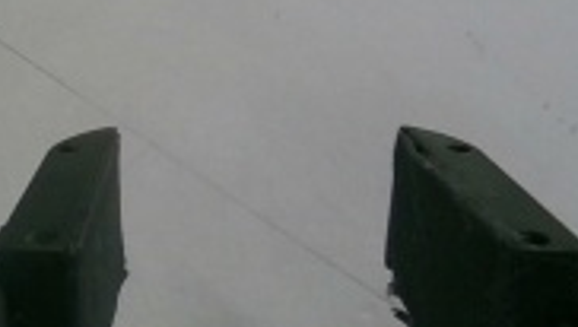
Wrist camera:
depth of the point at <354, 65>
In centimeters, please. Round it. 20 centimeters
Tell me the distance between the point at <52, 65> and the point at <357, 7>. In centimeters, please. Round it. 9 centimeters
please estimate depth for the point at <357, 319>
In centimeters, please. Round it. 15 centimeters
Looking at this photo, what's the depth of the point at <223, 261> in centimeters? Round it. 16 centimeters
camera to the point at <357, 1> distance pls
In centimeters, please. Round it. 22 centimeters
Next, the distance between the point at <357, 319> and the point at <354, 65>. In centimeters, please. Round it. 8 centimeters
